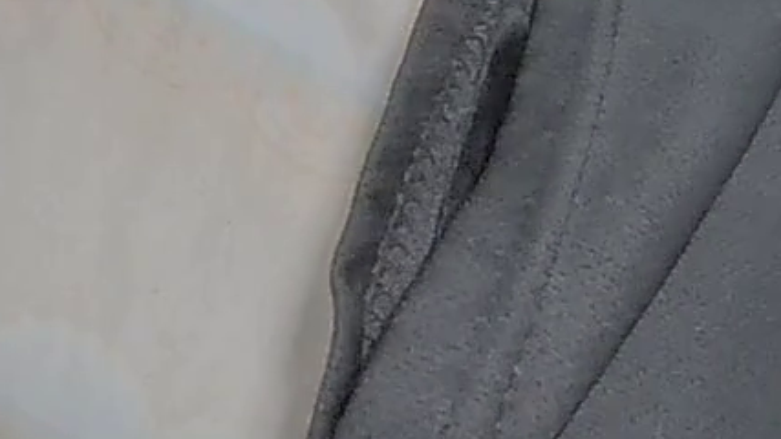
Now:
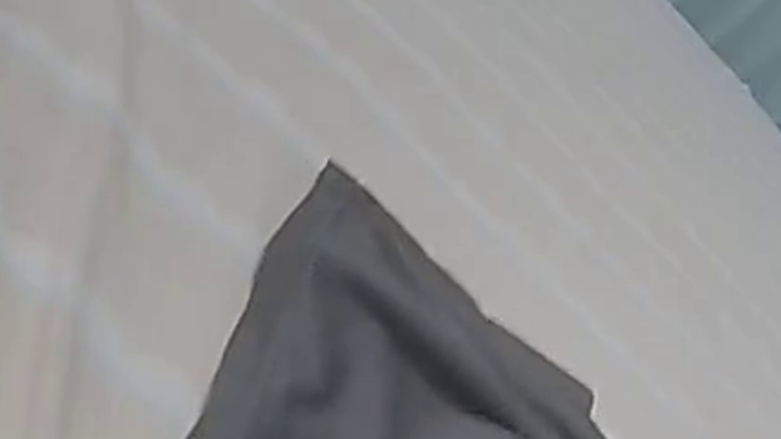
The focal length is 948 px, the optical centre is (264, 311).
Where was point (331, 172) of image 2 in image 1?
out of view
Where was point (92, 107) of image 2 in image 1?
out of view
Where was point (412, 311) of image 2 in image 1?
out of view
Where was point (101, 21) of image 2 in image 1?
out of view
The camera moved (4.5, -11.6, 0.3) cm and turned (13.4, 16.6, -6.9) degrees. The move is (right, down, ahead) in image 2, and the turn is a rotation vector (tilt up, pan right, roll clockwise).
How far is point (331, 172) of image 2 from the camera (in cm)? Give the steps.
Same point in image 1: out of view, so can't triangulate
Depth ≈ 37.6 cm
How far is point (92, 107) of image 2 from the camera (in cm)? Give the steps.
Same point in image 1: out of view, so can't triangulate
Depth ≈ 31.7 cm
